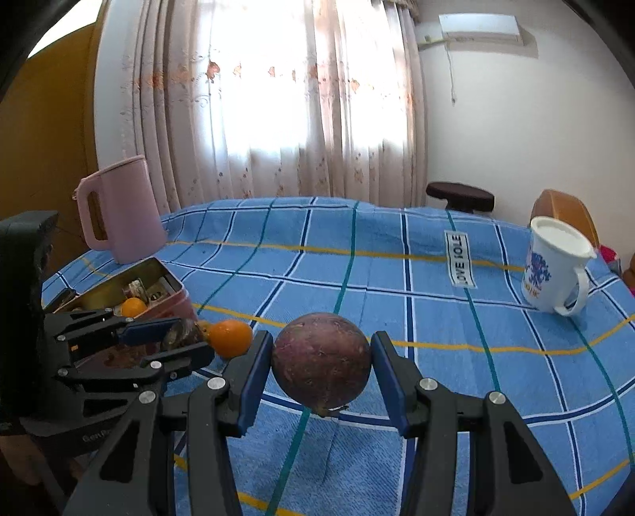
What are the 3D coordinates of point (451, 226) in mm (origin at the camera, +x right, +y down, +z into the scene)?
(192, -68, 317)

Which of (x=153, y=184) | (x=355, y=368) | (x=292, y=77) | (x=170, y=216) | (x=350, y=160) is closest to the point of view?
(x=355, y=368)

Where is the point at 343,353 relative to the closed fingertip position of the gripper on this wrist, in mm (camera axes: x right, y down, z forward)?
(9, -3, -30)

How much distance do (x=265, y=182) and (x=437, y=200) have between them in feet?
5.506

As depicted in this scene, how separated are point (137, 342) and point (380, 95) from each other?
2.068m

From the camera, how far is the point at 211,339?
19.2 centimetres

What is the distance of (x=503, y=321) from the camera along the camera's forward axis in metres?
0.206

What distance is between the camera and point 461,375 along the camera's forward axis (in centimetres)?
16.0

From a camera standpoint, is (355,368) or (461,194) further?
(461,194)

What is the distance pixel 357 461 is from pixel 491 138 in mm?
2496

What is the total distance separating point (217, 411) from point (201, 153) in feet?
3.819

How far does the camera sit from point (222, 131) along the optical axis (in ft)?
3.033

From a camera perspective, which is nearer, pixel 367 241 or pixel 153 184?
pixel 367 241

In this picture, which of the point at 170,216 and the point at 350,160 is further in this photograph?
the point at 350,160

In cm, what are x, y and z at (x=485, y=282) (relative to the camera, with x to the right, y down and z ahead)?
(22.0, 1.2, 27.0)

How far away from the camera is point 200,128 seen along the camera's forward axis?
0.870 m

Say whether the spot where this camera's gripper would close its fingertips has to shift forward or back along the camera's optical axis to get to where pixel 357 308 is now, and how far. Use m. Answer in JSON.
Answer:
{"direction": "forward", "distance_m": 0.121}

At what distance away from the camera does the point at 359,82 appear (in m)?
1.311

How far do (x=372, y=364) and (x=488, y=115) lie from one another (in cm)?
250.7

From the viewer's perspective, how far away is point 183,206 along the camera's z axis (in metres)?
0.980

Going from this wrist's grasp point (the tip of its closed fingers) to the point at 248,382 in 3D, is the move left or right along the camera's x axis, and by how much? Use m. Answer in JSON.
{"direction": "left", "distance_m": 0.027}

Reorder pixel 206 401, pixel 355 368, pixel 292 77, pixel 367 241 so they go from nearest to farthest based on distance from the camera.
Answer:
pixel 206 401, pixel 355 368, pixel 367 241, pixel 292 77

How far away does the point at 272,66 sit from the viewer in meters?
0.922

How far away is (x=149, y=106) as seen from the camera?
64.5cm

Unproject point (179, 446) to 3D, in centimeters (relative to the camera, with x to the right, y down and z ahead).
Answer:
(-10.0, 12.4, 11.9)

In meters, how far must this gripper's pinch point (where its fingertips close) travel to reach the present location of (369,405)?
0.071

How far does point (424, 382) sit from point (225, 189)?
46.73 inches
